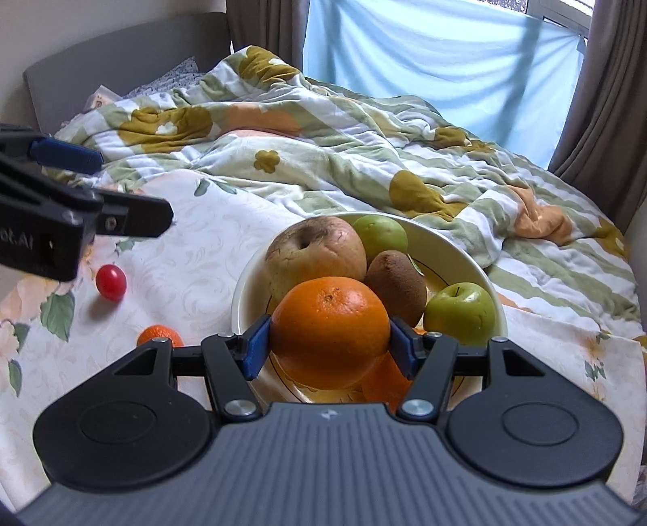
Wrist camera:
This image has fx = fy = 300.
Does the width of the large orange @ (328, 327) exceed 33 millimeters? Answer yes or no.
yes

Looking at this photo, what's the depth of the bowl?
244 millimeters

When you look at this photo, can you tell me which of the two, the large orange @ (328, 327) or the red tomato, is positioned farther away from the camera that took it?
the red tomato

